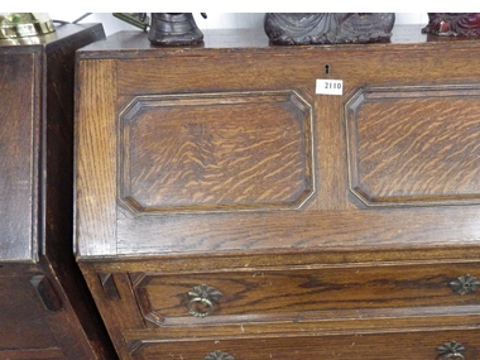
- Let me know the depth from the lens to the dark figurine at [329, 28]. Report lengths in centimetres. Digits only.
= 89.2
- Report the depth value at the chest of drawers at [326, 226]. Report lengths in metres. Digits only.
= 0.854
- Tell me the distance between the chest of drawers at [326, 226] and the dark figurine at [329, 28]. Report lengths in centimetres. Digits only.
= 30.8
